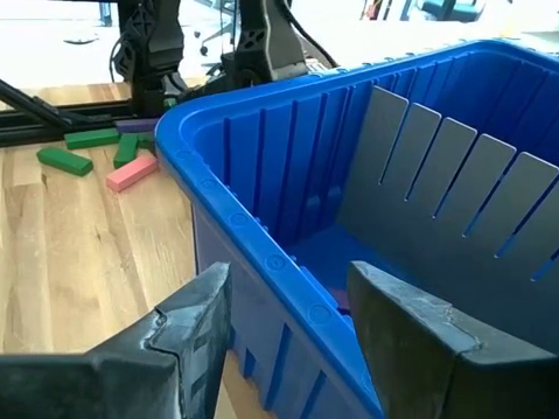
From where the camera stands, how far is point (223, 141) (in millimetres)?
286

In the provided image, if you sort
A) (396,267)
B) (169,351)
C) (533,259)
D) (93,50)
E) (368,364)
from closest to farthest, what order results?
(169,351) → (368,364) → (533,259) → (396,267) → (93,50)

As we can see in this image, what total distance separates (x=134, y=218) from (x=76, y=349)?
17.2 cm

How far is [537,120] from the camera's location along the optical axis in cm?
44.8

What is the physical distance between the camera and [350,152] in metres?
0.41

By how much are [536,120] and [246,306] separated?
0.41 meters

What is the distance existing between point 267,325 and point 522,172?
0.23 m

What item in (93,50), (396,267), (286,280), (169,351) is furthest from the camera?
(93,50)

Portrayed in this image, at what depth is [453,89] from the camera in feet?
1.53

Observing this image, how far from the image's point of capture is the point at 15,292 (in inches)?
13.90

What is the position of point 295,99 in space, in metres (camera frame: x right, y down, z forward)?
(0.013, -0.091, 0.313)

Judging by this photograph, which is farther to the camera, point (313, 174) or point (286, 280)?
point (313, 174)

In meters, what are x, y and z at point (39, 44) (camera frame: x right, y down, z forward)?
(-1.661, -1.137, 2.487)

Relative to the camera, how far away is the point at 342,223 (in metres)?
0.48

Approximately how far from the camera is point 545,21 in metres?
3.63

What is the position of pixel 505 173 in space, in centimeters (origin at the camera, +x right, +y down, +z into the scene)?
(18.5, -3.0, 31.9)

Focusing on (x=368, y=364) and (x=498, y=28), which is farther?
(x=498, y=28)

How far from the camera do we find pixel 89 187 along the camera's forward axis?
0.48 m

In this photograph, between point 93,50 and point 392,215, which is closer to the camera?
point 392,215

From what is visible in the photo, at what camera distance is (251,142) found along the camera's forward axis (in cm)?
30.6

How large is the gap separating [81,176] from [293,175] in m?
0.31

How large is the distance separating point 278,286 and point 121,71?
51.2cm

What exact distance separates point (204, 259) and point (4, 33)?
3.22 m
